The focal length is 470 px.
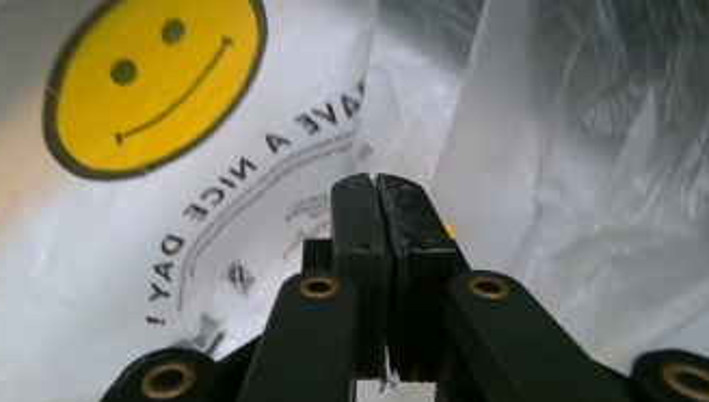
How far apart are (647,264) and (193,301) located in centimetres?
34.6

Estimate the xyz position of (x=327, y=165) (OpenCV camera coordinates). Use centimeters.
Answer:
(-1.8, -2.3, 30.1)

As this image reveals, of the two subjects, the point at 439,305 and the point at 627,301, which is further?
the point at 627,301

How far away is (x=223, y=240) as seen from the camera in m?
0.29

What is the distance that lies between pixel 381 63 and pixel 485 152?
3.90 inches

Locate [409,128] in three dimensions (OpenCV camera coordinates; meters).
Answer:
(0.036, -0.048, 0.314)

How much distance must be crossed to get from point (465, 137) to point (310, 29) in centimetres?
13.1

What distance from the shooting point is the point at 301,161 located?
28.1 cm

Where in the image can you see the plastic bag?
(537, 111)

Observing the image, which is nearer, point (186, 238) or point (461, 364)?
point (461, 364)

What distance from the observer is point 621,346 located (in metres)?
0.36

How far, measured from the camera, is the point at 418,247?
0.08 metres

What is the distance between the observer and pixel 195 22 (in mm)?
256

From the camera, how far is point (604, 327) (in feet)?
1.20

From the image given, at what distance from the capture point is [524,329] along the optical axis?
6.2 centimetres

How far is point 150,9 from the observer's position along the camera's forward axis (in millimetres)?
248

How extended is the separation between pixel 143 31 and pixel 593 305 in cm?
36.3

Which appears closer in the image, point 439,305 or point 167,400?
point 167,400
